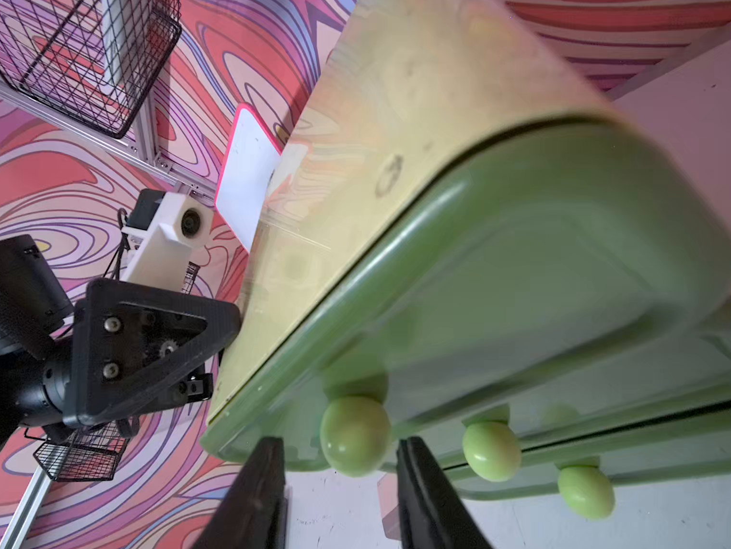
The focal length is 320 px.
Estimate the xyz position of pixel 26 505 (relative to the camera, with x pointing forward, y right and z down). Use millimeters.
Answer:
(519, -583, 369)

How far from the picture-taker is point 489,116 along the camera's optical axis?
0.049 m

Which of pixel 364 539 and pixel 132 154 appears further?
pixel 132 154

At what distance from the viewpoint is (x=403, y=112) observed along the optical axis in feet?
0.256

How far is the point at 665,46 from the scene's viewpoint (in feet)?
0.928

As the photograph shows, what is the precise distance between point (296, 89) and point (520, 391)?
18.26 inches

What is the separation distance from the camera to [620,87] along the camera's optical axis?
309mm

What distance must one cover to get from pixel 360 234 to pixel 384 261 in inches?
0.54

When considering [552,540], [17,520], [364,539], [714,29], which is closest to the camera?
[552,540]

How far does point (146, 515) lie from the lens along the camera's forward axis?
0.623 meters

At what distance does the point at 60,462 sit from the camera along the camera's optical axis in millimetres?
542

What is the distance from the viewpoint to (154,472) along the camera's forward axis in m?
0.640

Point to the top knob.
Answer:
(354, 442)

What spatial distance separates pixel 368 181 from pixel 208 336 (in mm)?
131

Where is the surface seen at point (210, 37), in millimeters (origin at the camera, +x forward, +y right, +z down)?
(410, -205, -291)

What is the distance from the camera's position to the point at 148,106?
50.7 cm

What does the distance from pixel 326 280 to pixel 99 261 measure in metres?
0.751

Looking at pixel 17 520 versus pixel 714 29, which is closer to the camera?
pixel 714 29
